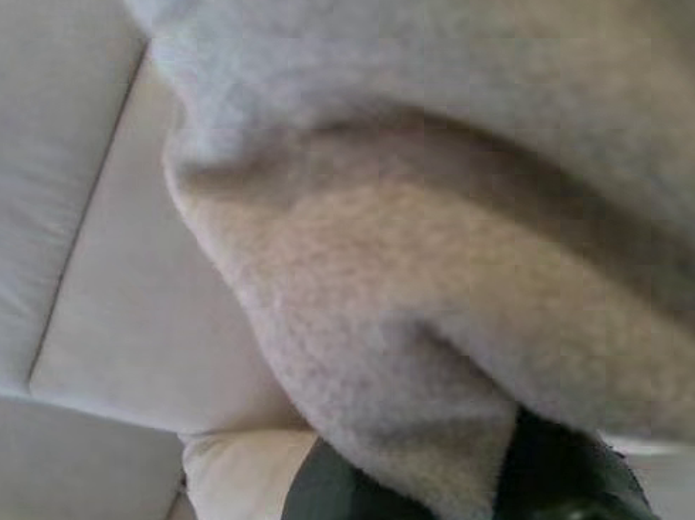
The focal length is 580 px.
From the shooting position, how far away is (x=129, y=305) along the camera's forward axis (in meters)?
0.683

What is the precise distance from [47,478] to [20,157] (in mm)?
642

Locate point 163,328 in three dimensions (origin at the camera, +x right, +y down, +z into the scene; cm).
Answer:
(-21.6, 8.1, 69.4)

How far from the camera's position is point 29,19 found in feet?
1.952

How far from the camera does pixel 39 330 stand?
66.8 cm

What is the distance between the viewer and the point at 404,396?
0.183 feet

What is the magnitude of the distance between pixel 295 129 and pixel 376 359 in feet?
0.084

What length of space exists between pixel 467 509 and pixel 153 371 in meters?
0.695

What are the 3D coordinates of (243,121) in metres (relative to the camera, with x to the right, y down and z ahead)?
(-0.011, -0.015, 0.064)

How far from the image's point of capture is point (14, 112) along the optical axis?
0.607m

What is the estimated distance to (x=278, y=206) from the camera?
0.204 feet

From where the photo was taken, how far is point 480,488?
0.059 m

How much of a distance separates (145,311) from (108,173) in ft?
0.524

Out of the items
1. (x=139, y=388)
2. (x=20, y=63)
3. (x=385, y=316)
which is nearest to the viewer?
(x=385, y=316)

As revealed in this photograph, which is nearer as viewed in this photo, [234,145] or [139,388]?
[234,145]

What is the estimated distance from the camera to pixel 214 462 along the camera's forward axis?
2.317 feet

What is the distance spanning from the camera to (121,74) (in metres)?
0.641

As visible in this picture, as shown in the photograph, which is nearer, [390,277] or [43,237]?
[390,277]

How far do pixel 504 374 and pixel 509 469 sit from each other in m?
0.012

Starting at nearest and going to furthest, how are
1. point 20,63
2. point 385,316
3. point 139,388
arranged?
point 385,316 < point 20,63 < point 139,388

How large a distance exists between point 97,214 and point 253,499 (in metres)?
0.362

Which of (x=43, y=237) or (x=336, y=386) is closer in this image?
(x=336, y=386)

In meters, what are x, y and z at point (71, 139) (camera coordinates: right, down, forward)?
(-0.290, -0.126, 0.634)
